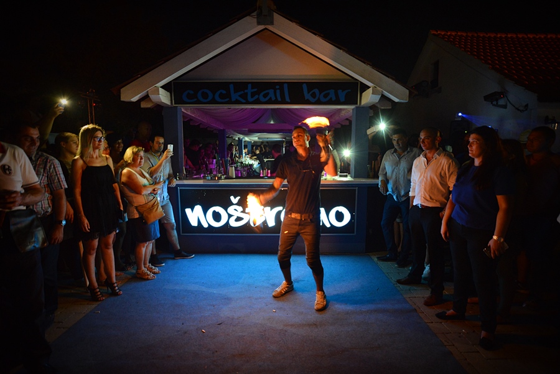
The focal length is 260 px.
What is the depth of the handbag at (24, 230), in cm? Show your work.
Endpoints: (21, 209), (32, 250)
Real size: about 29.0 cm
Apparent size = sqrt((32 - 21)^2 + (250 - 209)^2) = 42 px
Depth = focal length * real size / apparent size = 260 * 29.0 / 42 = 179.5 cm
